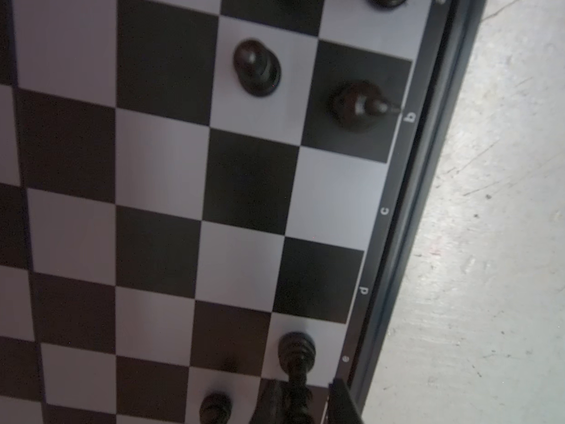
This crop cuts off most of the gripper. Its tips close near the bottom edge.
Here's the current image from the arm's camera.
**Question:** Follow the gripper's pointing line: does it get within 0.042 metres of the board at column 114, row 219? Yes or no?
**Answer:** No

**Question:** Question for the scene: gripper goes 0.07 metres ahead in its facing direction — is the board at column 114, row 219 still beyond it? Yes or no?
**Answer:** No

